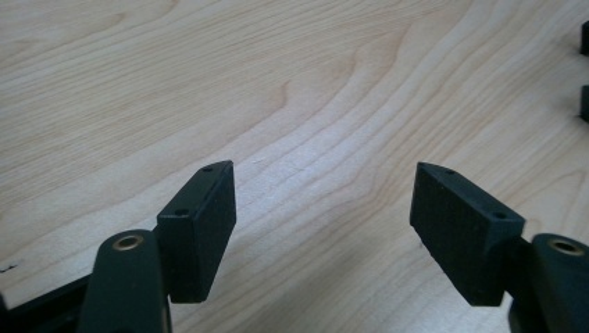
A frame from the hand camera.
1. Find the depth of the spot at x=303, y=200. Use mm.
It's 131 millimetres away.
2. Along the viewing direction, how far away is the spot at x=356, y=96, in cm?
Roughly 16.6 centimetres.
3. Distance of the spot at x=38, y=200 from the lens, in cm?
Roughly 11.7 centimetres from the viewpoint.
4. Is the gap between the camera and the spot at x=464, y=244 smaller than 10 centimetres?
yes
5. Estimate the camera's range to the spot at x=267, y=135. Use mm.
Its depth is about 145 millimetres.
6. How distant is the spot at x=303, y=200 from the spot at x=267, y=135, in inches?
That's roughly 1.5 inches.
